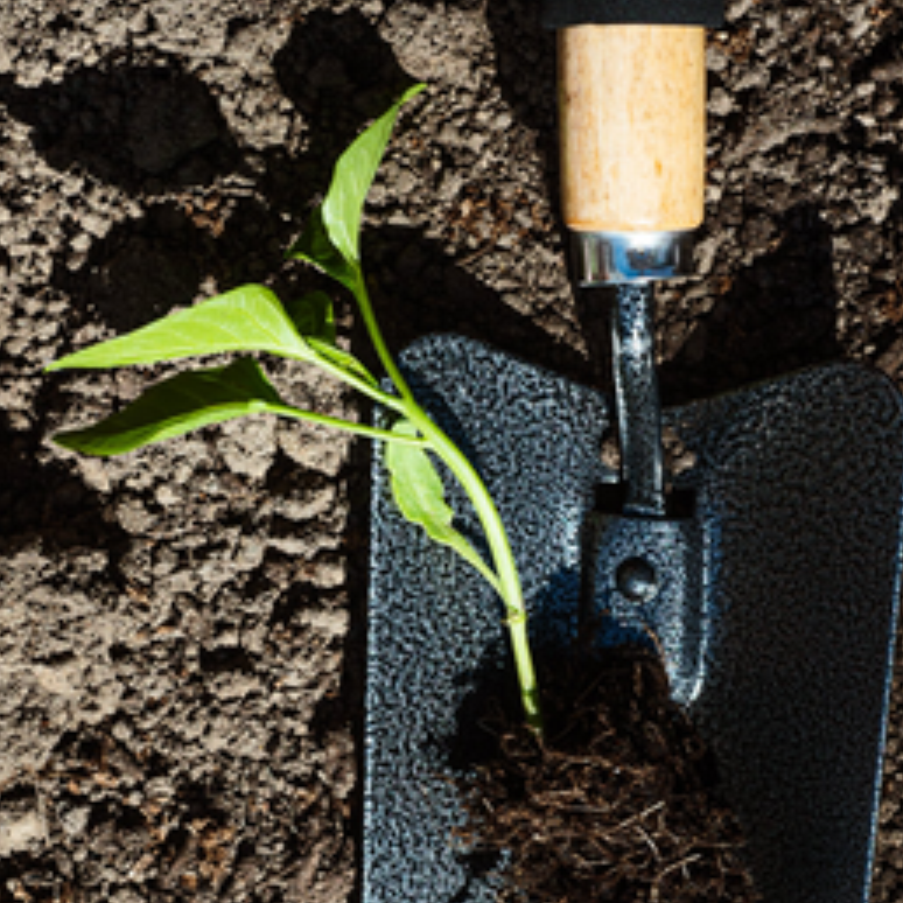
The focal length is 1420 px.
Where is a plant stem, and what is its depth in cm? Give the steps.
Location: (498, 558)
Edges: (379, 348), (540, 736)
Apparent span = √((540 − 379)² + (736 − 348)²) = 420 px
Real span ≈ 6.6 cm
Depth = focal length × real span ÷ apparent span = 1420 × 6.6 ÷ 420 = 22.3 cm
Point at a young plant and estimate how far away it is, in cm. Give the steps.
Location: (320, 351)
Edges: (208, 302), (537, 680)
Apparent span = √((537 − 208)² + (680 − 302)²) = 501 px
Real span ≈ 7.3 cm
Depth = focal length × real span ÷ apparent span = 1420 × 7.3 ÷ 501 = 20.7 cm
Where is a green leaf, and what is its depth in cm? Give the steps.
Location: (204, 334)
Edges: (47, 365), (288, 316)
Apparent span = √((288 − 47)² + (365 − 316)²) = 246 px
Real span ≈ 3.5 cm
Depth = focal length × real span ÷ apparent span = 1420 × 3.5 ÷ 246 = 20.2 cm
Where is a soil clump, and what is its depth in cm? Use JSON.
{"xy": [614, 838], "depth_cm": 22.0}
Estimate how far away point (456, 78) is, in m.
0.244
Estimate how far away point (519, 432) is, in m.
0.233
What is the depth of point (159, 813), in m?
0.241
